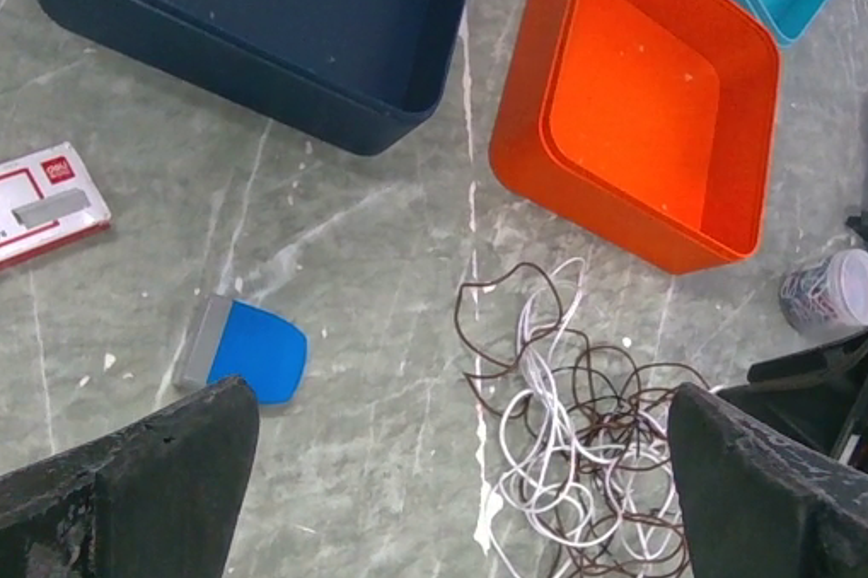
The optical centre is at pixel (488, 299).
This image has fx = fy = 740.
Query: Please report the offset of the red-white card from the fingertips as a signed x, y, z triple in centimeters along the camera axes x forward, y right, z up.
Result: (14.9, -18.9, 5.4)
